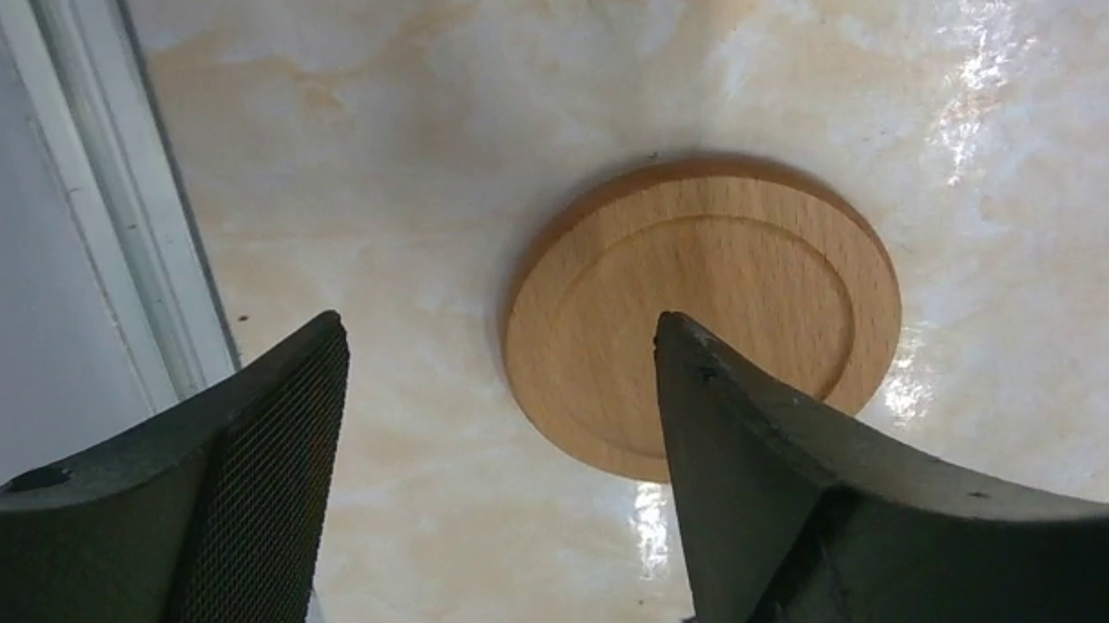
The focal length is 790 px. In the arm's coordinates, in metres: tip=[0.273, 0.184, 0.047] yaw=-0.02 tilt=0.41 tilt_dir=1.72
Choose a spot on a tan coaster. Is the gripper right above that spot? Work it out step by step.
Tan coaster: at (714, 239)
Where the gripper would land: (510, 256)
Gap right in the picture ≈ 0.043 m
Gap up in the picture ≈ 0.008 m
Picture right, in the arm's axes = (cos(yaw), sin(yaw)) = (cos(-0.02), sin(-0.02)) = (1.000, -0.020)
Picture up, in the arm's axes = (-sin(yaw), cos(yaw)) = (0.020, 1.000)
Move = gap right · picture right + gap up · picture up = 0.043 · (1.000, -0.020) + 0.008 · (0.020, 1.000) = (0.043, 0.007) m
Target = tip + move = (0.273, 0.184) + (0.043, 0.007) = (0.316, 0.191) m
Distance to move = √(0.043² + 0.007²) = 0.044 m
Lined up (within 0.02 m)? 0.044 ≥ 0.02, so no
